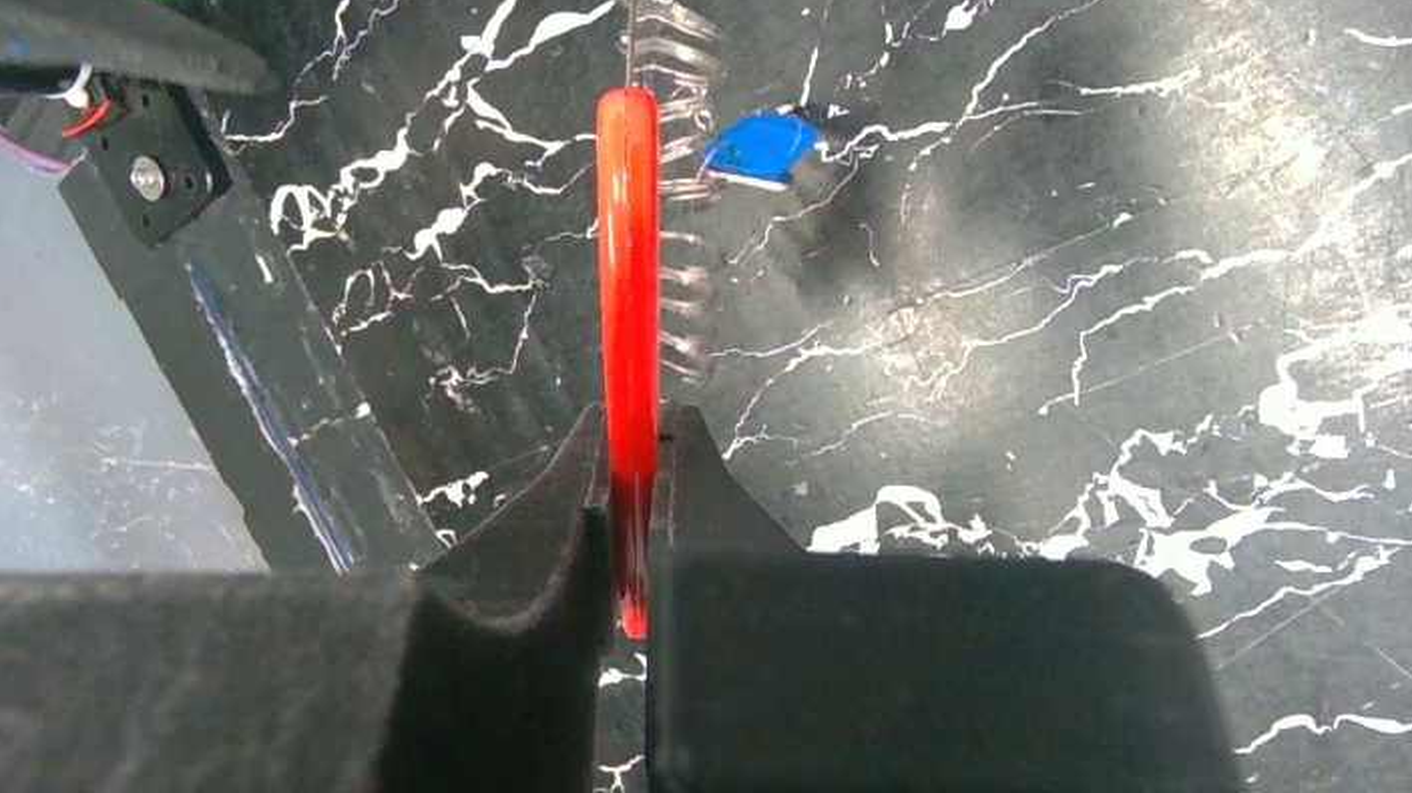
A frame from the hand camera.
The width across the tiny blue-headed key works out to 2.8 cm.
The tiny blue-headed key is at a depth of 26.5 cm.
